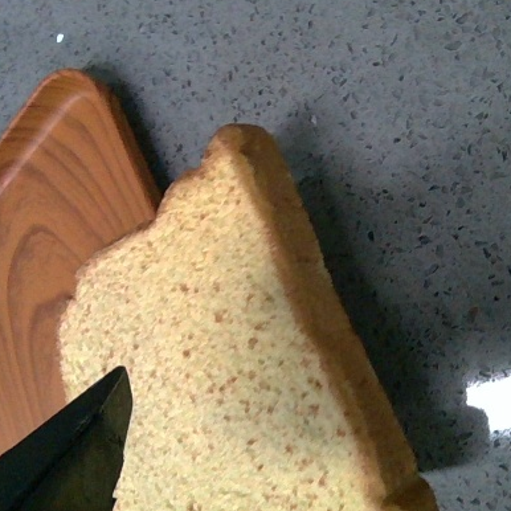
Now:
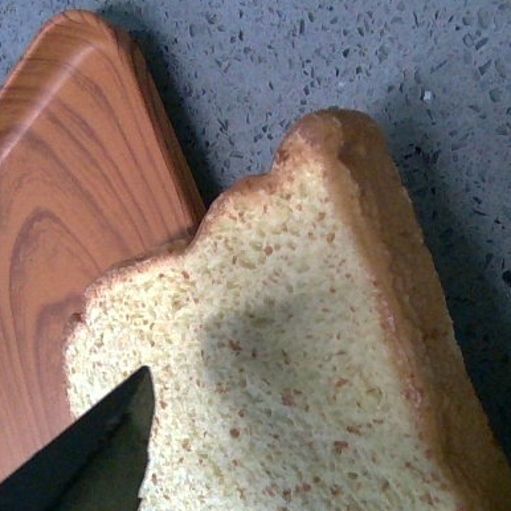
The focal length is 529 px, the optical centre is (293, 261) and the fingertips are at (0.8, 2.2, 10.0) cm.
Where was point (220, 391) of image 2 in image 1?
[175, 324]
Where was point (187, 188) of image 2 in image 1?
[153, 197]
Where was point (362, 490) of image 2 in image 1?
[267, 370]
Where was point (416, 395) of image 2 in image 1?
[292, 294]
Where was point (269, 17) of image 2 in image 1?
[208, 70]
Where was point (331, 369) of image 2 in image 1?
[243, 289]
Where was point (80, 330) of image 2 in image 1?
[71, 306]
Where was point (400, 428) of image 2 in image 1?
[285, 317]
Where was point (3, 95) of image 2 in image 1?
[7, 135]
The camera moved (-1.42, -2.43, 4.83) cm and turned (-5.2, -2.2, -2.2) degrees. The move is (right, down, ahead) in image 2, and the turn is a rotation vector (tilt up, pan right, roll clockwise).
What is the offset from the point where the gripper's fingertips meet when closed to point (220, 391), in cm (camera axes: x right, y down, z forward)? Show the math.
Same point in image 1: (175, 324)
Lens distortion: small
Corrected for the turn = (175, 324) rotated by (5.2, 2.2, 2.2) degrees = (195, 271)
Disparity in y = 271 - 391 = -120 px
Pixels from centre = 271 - 261 = 10 px
Depth = (focal length × move down - pixels from centre × move ahead) / disparity = (529 × (-2.43) - 10 × 4.83) / (-120) = (-1285.47 - 48.3) / (-120) = -1333.77 / (-120) = 11.1 cm
Right of the camera = (x - centre x) × depth / focal length = (220 - 293) × 11.1 / 529 = -1.5 cm
Down from the camera = (y - centre y) × depth / focal length = (391 - 261) × 11.1 / 529 = 2.7 cm
From the fingertips = (right, down, depth) - fingertips = (-1.5, 2.7, 11.1) - (0.8, 2.2, 10.0) = (-2.3, 0.5, 1.1) cm
If I closed now, would that point be between the fingertips? maybe
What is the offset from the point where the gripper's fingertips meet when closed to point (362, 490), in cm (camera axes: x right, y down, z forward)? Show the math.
Same point in image 1: (267, 370)
Lens distortion: small
Corrected for the turn = (267, 370) rotated by (5.2, 2.2, 2.2) degrees = (284, 320)
Disparity in y = 320 - 490 = -170 px
Pixels from centre = 320 - 261 = 59 px
Depth = (focal length × move down - pixels from centre × move ahead) / disparity = (529 × (-2.43) - 59 × 4.83) / (-170) = (-1285.47 - 284.97) / (-170) = -1570.44 / (-170) = 9.2 cm
Right of the camera = (x - centre x) × depth / focal length = (362 - 293) × 9.2 / 529 = 1.2 cm
Down from the camera = (y - centre y) × depth / focal length = (490 - 261) × 9.2 / 529 = 4.0 cm
From the fingertips = (right, down, depth) - fingertips = (1.2, 4.0, 9.2) - (0.8, 2.2, 10.0) = (0.4, 1.8, -0.8) cm
If I closed now, would that point be between the fingertips? maybe
